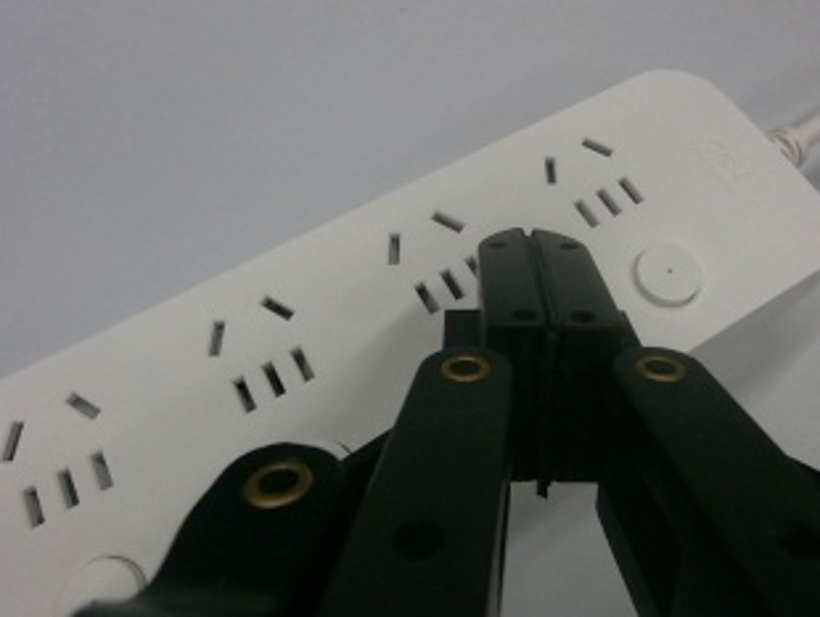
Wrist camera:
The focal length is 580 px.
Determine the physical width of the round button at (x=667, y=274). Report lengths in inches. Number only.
0.6

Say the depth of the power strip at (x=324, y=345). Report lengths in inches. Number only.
4.8

